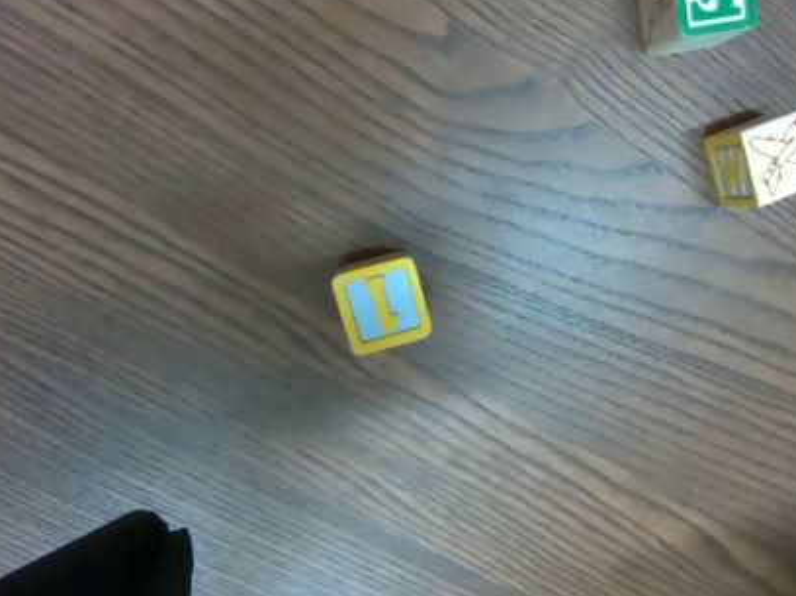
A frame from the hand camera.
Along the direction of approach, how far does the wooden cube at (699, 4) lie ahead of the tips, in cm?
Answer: 18.0 cm
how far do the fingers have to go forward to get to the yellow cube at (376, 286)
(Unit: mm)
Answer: 136 mm
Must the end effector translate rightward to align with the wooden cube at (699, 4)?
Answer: yes
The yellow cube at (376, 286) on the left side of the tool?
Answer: yes
